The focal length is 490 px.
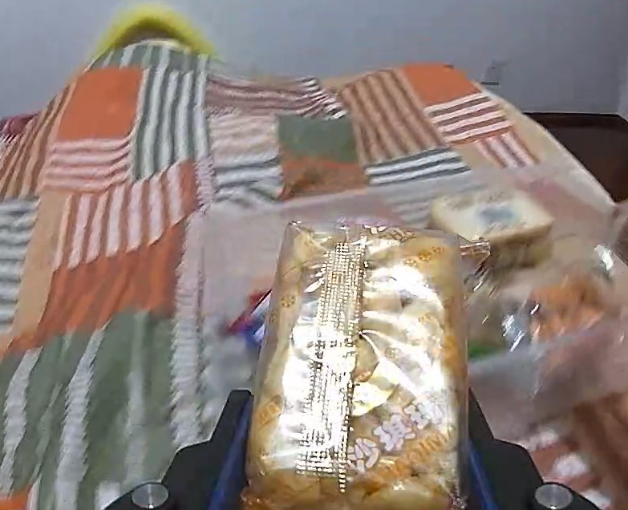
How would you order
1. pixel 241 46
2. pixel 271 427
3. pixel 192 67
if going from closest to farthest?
pixel 271 427
pixel 192 67
pixel 241 46

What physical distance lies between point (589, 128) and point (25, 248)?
233.3 centimetres

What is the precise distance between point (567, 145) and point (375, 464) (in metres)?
2.14

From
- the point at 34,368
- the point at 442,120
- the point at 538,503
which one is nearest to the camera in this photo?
the point at 538,503

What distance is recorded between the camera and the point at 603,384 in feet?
0.77

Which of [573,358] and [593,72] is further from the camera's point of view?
[593,72]

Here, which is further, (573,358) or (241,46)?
(241,46)

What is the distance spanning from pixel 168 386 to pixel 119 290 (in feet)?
0.39

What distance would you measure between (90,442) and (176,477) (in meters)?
0.19

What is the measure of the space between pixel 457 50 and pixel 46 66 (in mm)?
1415

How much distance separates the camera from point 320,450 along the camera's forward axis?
0.09m

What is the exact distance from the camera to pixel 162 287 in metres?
0.35

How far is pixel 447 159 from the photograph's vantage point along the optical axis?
593 millimetres

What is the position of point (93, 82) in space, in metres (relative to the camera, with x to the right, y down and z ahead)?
(-0.340, -0.264, 0.669)

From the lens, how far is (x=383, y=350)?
103 millimetres

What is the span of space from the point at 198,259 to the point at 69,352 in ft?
0.45

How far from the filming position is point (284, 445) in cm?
9.2

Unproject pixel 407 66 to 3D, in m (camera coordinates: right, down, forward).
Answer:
(0.148, -0.310, 0.755)

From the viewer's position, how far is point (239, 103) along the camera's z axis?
72.4cm

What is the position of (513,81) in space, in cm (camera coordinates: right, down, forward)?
(80.1, -72.1, 181.4)

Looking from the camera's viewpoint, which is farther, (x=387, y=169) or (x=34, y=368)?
(x=387, y=169)

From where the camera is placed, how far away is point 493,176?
0.56 meters

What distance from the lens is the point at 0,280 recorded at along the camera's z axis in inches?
17.17
